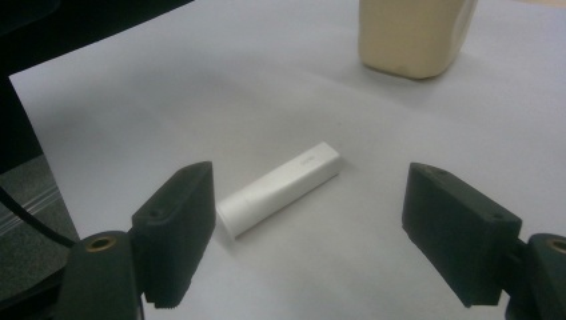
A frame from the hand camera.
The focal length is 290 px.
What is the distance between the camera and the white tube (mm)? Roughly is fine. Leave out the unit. 187
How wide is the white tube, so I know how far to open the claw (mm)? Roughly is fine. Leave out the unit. 23
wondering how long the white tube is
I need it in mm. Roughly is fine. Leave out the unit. 86
